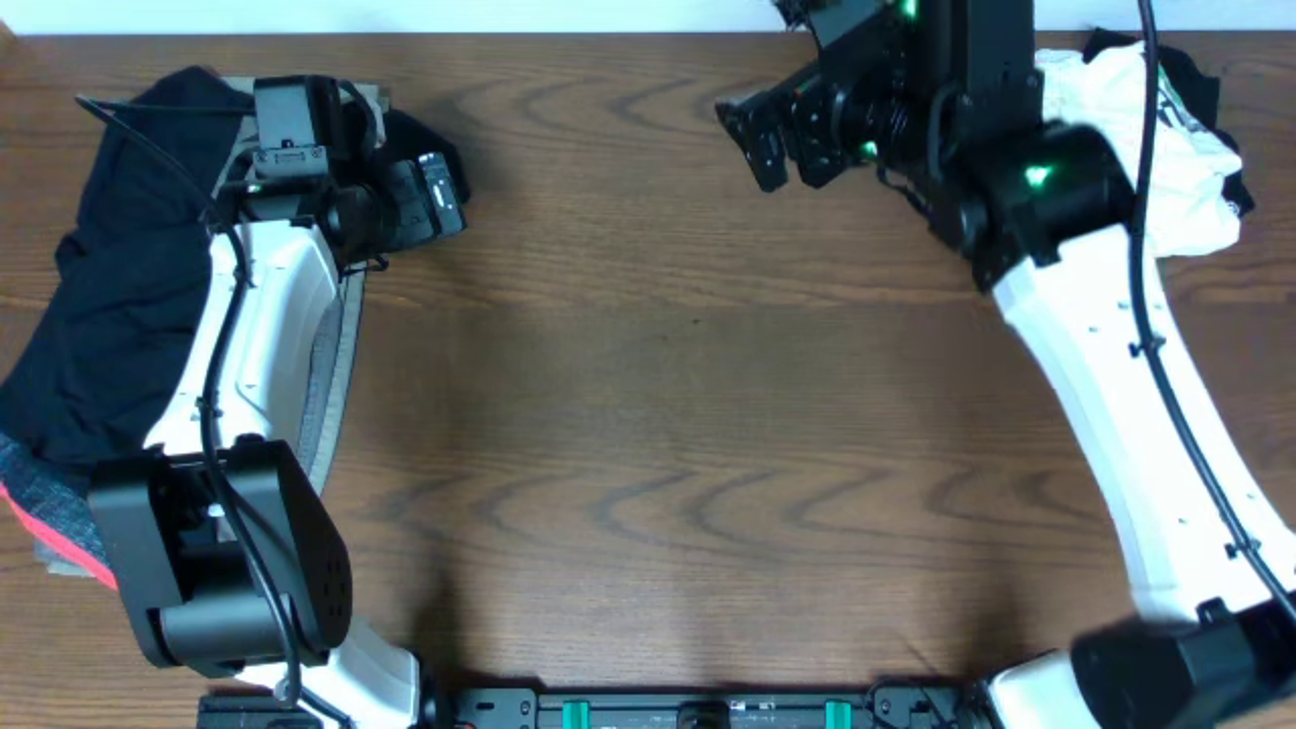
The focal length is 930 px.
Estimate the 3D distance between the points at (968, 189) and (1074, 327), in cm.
8.5
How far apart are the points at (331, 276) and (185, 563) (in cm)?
19.9
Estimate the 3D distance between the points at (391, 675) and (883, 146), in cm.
48.7
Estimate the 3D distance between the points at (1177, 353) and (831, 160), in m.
0.250
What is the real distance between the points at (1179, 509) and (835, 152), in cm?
30.1
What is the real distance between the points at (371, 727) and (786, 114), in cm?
49.9
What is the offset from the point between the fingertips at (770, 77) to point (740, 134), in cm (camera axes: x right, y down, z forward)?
-2.5, 4.8, -2.7
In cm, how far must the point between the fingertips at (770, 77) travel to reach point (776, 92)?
9.6
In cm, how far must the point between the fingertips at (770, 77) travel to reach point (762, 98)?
9.8
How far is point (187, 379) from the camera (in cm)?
48.7
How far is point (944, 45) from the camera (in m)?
0.478
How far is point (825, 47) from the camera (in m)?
0.676
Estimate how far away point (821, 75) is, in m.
0.579
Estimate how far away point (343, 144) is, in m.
0.674
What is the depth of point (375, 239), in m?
0.734
